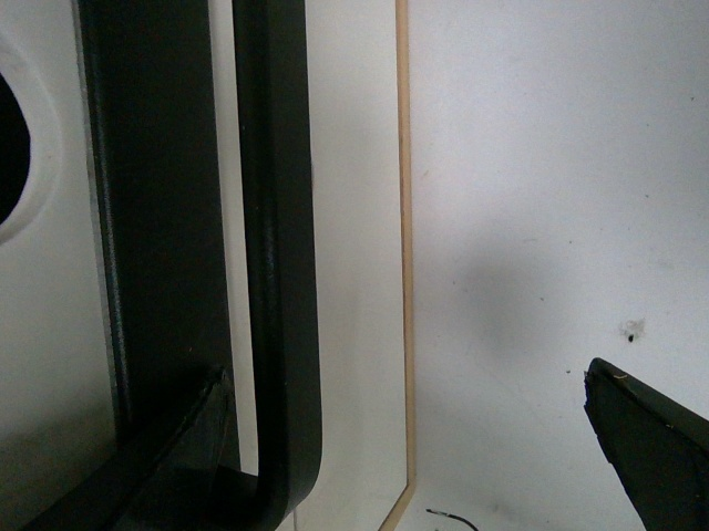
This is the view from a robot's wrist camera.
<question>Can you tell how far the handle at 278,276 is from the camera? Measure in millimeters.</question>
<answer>Depth: 83 mm.</answer>
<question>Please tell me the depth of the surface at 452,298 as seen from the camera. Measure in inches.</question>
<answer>Close to 9.0 in.</answer>
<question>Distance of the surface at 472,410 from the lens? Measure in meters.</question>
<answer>Roughly 0.232 m from the viewpoint.</answer>
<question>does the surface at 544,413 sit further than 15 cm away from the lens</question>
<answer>Yes</answer>
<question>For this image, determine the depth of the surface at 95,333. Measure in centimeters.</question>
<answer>8.1 cm, roughly.</answer>
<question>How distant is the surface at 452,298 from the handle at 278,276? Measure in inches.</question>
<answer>Looks like 6.3 in.</answer>
